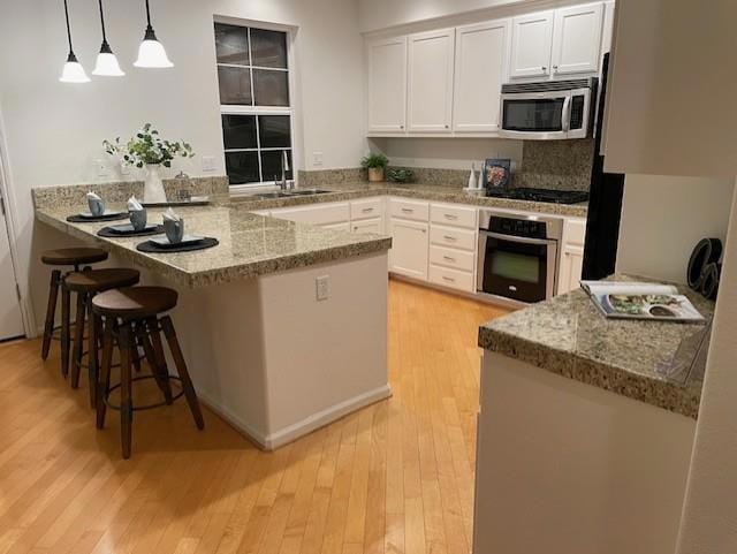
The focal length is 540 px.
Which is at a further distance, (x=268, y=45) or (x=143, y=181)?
(x=268, y=45)

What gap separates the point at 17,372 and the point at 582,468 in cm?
322

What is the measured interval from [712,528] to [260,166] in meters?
4.68

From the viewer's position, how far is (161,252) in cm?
221

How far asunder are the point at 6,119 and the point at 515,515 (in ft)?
12.3

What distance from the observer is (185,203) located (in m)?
3.81

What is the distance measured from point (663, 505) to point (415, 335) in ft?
8.83

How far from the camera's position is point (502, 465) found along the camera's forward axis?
49.8 inches

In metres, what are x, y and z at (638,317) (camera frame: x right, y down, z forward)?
(0.65, 0.10, 1.29)

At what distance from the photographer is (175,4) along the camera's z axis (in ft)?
13.0

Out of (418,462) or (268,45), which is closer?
(418,462)

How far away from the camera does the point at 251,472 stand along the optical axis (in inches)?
86.0

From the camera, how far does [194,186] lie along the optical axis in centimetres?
429

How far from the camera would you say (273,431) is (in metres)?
2.34

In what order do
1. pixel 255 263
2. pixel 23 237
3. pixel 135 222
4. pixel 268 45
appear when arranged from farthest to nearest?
pixel 268 45
pixel 23 237
pixel 135 222
pixel 255 263

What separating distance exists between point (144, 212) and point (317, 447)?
4.82 ft

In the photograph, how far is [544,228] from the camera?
384 centimetres

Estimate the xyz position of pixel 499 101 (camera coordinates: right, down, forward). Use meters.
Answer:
(1.04, -1.39, 4.24)

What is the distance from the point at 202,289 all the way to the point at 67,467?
92 cm

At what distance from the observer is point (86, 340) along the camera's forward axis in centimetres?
358

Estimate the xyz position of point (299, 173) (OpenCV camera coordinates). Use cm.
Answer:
(-66, -99, 513)

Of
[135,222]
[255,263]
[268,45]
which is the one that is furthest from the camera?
[268,45]

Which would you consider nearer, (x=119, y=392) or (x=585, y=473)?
(x=585, y=473)
